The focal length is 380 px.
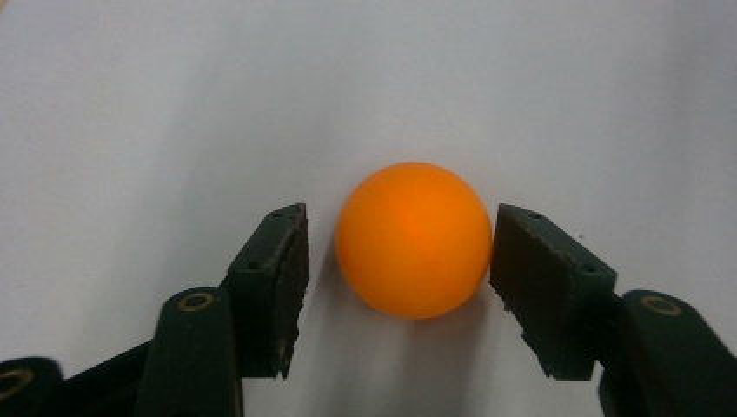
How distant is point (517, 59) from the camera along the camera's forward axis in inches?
5.42

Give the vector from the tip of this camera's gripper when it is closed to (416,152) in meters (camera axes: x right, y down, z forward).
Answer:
(0.007, -0.027, 0.017)

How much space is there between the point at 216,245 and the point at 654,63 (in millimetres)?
166

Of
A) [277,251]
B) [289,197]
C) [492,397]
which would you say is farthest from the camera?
[289,197]

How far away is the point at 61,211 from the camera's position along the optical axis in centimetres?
13.4

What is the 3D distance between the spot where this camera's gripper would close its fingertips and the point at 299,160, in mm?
46

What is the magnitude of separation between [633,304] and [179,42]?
17.0 centimetres

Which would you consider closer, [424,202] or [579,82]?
[424,202]

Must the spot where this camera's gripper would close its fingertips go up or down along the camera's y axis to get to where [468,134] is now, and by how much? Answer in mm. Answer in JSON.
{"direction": "up", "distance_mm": 33}

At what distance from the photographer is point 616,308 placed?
2.58 inches

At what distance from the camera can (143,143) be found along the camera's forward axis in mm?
139

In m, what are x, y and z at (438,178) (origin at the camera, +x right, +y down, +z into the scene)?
(0.016, -0.007, 0.086)

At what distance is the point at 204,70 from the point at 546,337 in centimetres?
14.5

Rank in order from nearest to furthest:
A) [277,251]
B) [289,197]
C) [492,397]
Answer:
[277,251] < [492,397] < [289,197]

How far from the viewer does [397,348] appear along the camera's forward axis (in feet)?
0.372

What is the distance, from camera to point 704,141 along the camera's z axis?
0.125m

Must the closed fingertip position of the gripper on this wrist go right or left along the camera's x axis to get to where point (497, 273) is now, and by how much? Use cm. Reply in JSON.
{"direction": "right", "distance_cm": 2.2}

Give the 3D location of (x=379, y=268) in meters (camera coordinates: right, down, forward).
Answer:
(0.003, 0.014, 0.088)

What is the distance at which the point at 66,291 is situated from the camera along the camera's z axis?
0.410ft

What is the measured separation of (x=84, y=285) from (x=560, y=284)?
5.61 inches

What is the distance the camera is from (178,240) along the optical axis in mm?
127

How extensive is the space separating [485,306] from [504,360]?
0.016 m

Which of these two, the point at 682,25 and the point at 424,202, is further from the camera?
the point at 682,25

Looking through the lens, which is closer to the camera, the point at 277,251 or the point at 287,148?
the point at 277,251

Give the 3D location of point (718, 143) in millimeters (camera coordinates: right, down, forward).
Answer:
(116, -22, 125)

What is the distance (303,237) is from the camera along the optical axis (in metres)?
0.091

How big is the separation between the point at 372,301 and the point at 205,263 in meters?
0.063
